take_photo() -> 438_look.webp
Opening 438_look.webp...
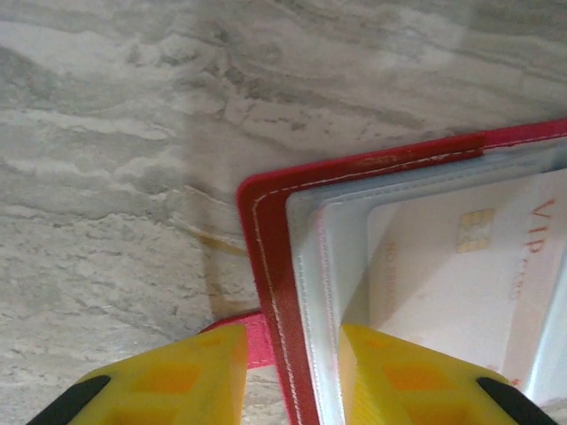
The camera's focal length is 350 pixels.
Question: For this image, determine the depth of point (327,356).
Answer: about 9.8 cm

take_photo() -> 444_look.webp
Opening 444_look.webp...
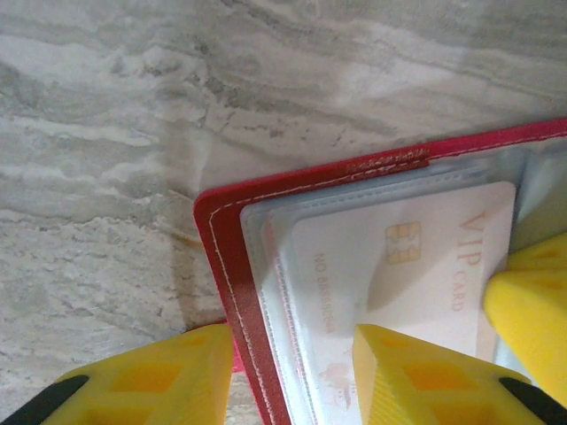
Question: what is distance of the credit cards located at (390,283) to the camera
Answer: about 9.2 cm

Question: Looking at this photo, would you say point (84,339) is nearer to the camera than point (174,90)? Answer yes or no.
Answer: no

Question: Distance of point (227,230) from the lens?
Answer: about 8.5 cm

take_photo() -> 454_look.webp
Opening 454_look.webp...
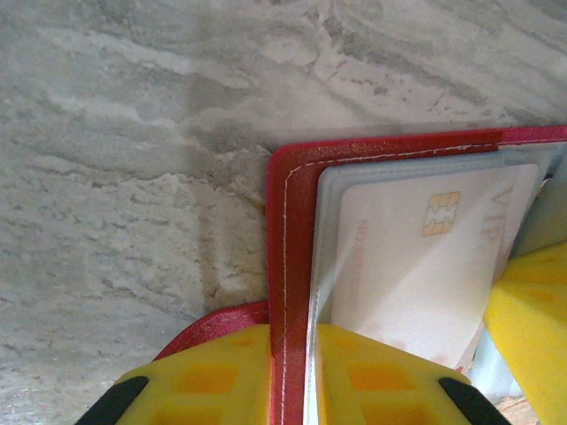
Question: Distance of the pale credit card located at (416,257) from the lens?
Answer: about 8.7 cm

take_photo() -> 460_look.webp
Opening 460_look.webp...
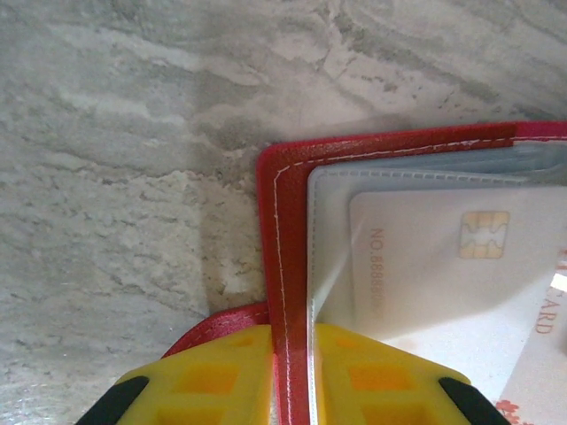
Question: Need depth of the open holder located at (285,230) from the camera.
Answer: about 7.7 cm

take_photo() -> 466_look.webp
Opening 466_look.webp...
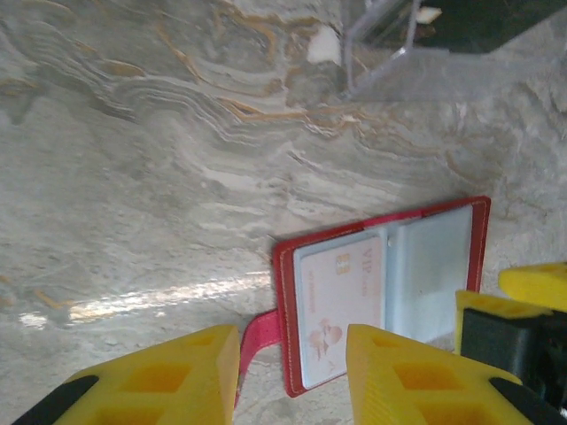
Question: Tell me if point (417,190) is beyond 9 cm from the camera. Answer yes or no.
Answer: yes

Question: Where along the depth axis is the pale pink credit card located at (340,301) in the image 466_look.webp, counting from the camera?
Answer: about 20.6 cm

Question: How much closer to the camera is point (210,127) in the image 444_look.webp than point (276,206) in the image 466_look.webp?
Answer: 10.5 cm

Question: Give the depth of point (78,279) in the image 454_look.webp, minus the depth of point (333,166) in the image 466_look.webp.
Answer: -11.6 cm

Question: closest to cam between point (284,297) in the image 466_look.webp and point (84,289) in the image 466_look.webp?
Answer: point (84,289) in the image 466_look.webp

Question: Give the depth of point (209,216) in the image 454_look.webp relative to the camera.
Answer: about 7.4 cm

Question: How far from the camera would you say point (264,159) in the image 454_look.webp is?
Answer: about 7.2 cm

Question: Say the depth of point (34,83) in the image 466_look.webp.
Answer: about 12.7 cm

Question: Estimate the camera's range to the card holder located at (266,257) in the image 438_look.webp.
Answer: about 8.5 cm

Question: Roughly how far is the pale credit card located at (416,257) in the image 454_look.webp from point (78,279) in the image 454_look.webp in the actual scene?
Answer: about 7.8 cm

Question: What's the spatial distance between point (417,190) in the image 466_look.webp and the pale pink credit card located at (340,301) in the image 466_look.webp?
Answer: about 8.5 cm

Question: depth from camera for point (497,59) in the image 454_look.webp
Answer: about 7.7 cm

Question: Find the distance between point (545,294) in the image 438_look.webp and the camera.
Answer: about 9.7 cm

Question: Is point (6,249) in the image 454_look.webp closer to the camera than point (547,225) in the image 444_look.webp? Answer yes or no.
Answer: yes

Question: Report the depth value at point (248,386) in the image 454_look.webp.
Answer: about 6.1 cm

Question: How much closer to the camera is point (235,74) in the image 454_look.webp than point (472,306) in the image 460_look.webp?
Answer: 3.1 cm

